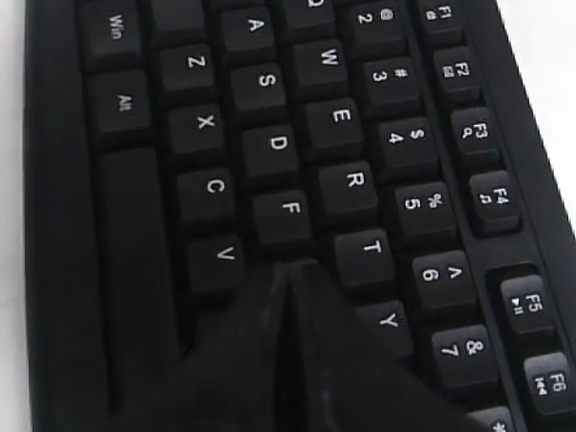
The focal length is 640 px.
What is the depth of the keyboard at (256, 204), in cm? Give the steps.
True size ≈ 14.7 cm
Edges: (25, 215), (556, 190)
Size in pixels = √((556 - 25)² + (215 - 190)²) = 532 px
Depth = focal length · true size / size in pixels = 640 · 14.7 / 532 = 17.7 cm
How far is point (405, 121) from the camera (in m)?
0.180
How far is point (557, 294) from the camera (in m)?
0.168
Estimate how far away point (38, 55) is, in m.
0.190
